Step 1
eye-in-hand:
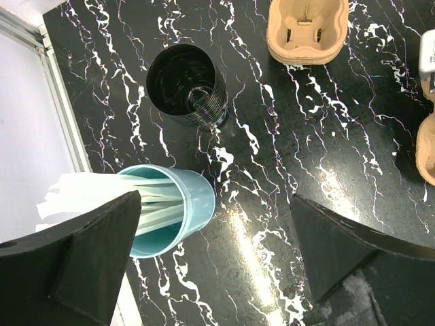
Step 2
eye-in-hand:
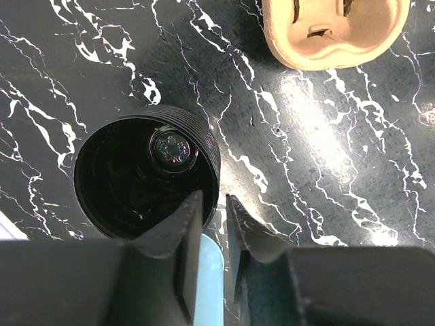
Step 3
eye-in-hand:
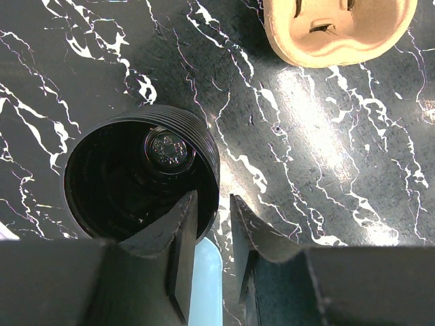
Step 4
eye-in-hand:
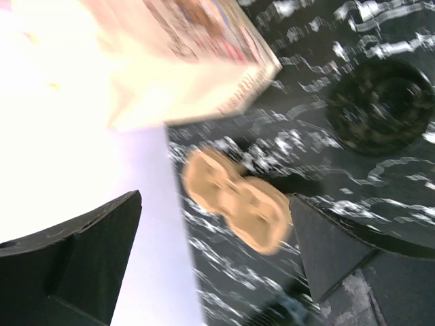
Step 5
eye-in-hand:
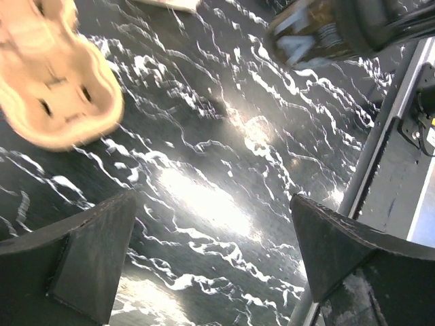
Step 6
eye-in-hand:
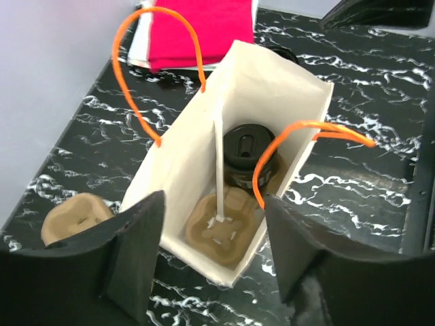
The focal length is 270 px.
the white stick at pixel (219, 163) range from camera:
39.2 centimeters.
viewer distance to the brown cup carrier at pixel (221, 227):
47.7 centimeters.
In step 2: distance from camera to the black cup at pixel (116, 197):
19.4 centimeters.
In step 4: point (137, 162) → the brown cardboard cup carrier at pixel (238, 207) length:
26.9 centimeters.
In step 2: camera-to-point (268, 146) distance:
29.8 centimeters.
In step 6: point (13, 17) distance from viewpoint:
42.7 centimeters.
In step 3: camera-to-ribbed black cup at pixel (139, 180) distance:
23.4 centimeters.
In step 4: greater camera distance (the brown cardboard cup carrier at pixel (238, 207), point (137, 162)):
Point (137, 162).
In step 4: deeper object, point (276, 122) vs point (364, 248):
Point (276, 122).
